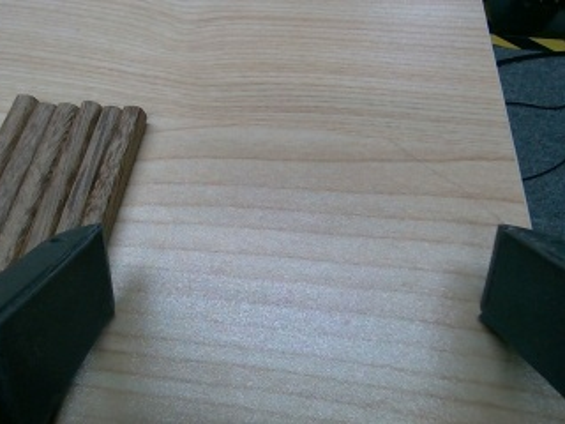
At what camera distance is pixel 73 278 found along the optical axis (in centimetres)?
6.8

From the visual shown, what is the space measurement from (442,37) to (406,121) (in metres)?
0.044

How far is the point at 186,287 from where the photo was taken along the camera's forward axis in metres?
0.098

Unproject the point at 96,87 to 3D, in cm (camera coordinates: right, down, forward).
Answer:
(-6.4, -4.3, 12.7)

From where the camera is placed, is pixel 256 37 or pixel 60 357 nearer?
pixel 60 357

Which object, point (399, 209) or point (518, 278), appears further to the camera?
point (399, 209)

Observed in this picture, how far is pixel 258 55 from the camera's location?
5.40 inches

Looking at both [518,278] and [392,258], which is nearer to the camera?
[518,278]

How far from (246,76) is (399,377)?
0.103 m

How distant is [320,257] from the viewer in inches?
4.10

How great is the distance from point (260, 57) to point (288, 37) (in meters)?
0.015

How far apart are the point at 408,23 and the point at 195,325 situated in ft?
0.440

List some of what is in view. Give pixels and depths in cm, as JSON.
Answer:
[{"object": "ridged wooden mat", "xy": [39, 204], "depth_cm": 10.1}]

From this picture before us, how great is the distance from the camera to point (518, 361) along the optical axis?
9.5 cm

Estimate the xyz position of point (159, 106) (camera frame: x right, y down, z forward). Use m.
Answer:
(-0.041, -0.035, 0.125)

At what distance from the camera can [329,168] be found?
11.7 centimetres

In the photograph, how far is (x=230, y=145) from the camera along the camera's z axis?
119 millimetres

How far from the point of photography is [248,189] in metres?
0.112
